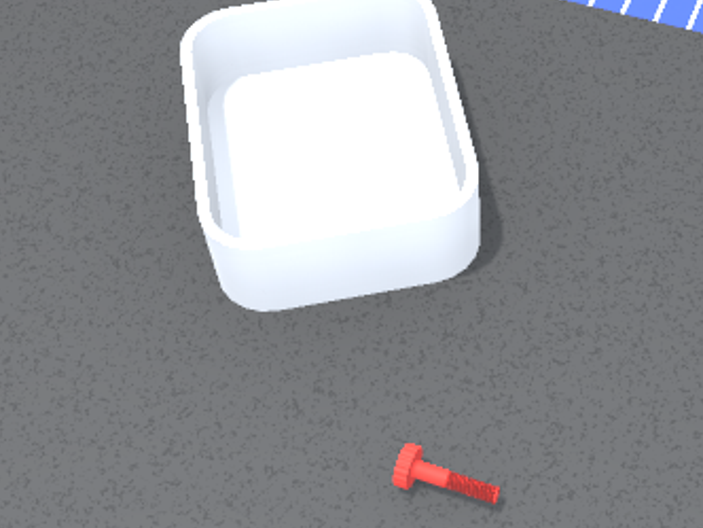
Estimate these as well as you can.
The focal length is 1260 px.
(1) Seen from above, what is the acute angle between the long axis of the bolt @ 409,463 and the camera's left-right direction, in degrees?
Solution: 24°.
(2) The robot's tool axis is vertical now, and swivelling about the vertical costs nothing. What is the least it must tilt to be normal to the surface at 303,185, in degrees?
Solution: 0°.
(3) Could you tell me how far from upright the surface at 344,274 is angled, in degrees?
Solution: 0°.
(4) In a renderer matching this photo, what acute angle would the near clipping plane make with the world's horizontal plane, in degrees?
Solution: 37°.
